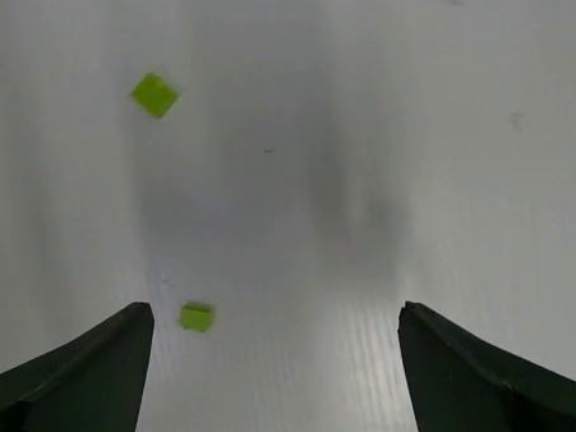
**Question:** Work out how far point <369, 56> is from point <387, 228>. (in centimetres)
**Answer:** 8.6 cm

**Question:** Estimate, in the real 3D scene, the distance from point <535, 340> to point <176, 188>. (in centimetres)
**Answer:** 20.3 cm

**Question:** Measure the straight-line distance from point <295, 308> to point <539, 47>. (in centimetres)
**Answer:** 17.8 cm

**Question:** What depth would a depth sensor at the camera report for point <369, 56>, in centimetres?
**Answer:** 25.6 cm

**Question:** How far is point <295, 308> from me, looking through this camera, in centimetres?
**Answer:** 26.4 cm

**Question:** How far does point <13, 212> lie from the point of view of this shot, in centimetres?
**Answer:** 27.2 cm

